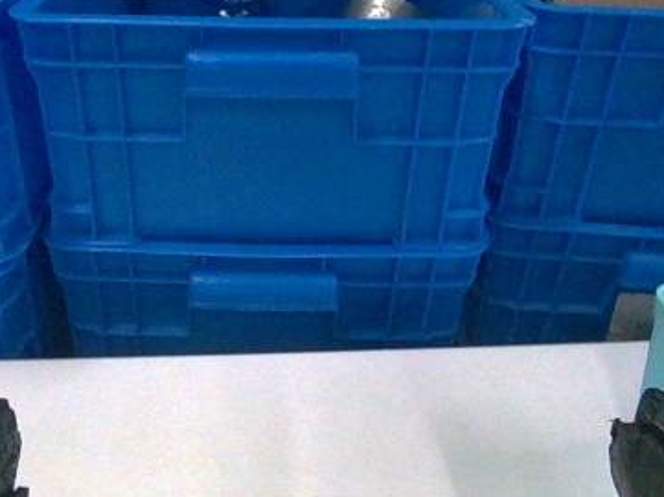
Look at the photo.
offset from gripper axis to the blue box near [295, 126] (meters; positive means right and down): 0.015, 0.107
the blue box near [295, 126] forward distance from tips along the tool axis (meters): 0.367
